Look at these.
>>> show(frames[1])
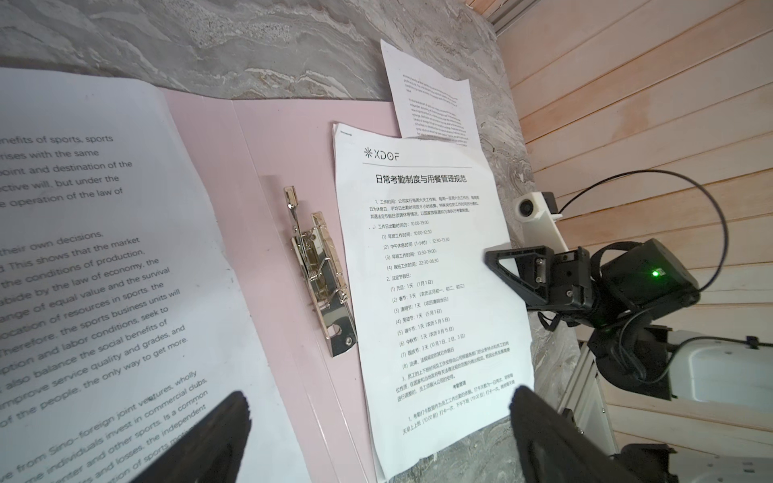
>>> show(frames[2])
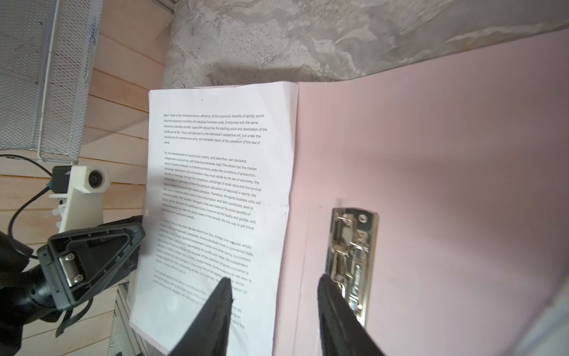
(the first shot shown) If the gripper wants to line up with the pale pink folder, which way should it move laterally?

left

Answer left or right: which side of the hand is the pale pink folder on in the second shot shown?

right

